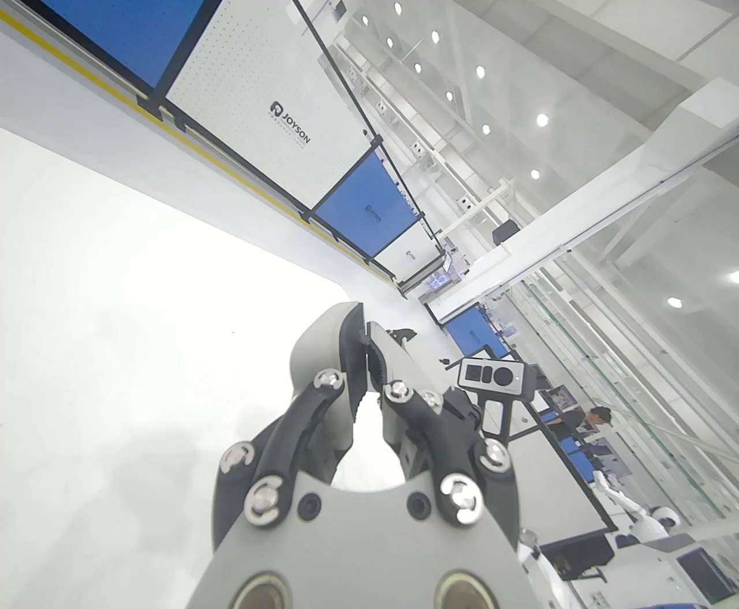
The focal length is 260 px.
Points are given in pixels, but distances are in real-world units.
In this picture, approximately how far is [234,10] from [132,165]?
0.861 m

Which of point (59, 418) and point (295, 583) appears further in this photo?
point (59, 418)

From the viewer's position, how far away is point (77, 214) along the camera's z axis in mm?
258

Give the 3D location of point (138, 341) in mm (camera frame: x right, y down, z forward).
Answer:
(-211, 30, 242)

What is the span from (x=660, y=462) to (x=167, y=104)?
20.054ft

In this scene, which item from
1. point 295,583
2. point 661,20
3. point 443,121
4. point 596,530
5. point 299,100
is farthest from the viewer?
point 443,121

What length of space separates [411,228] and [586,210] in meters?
1.601

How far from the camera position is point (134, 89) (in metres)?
1.296

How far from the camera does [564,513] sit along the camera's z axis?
2.818ft

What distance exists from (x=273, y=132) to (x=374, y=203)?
2.855 feet

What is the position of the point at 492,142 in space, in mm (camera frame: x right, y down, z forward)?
(1974, -2533, 3890)

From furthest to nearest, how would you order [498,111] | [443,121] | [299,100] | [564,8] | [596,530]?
[443,121] > [498,111] > [564,8] > [299,100] > [596,530]

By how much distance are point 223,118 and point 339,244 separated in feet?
3.774

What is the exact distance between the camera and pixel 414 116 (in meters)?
4.306

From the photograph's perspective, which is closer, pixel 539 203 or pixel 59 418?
pixel 59 418

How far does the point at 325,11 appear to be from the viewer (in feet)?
9.995

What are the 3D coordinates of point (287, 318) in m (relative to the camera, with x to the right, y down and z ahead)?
(-0.131, 0.015, 0.450)

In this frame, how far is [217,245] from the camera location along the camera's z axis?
0.404m

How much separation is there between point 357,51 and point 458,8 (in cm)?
169.7

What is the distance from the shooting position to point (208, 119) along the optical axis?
4.710ft

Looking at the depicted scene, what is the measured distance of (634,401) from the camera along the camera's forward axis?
11.380ft

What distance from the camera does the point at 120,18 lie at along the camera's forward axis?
112.2cm

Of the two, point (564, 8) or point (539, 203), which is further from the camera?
point (539, 203)
